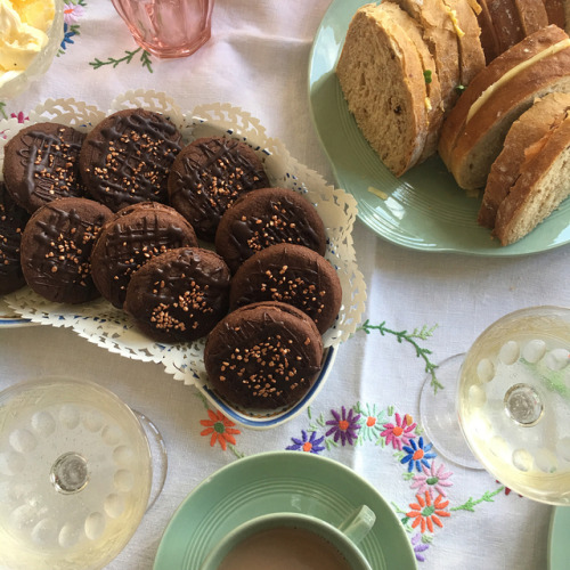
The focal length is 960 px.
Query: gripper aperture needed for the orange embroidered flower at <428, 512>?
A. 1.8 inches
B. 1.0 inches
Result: B
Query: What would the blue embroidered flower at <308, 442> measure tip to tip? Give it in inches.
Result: 0.9 inches.
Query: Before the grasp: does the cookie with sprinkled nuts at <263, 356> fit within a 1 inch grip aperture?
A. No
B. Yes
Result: A
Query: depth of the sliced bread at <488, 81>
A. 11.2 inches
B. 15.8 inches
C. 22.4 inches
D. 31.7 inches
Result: C
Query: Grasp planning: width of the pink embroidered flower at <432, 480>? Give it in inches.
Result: 0.9 inches.
